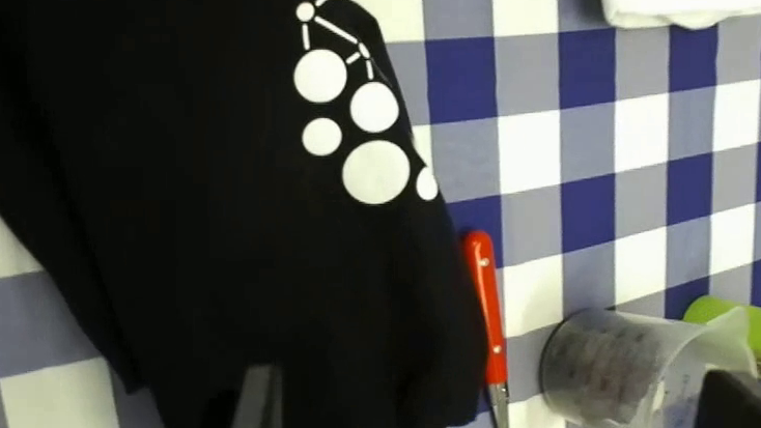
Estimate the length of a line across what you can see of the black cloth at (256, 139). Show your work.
Real size ~ 15.5 cm
Edge pixels: (41, 262), (390, 63)
Size in the image = sqrt((390 - 41)**2 + (262 - 63)**2) = 402 px
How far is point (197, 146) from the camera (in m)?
0.274
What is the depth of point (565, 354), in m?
0.428
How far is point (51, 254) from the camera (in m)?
0.279
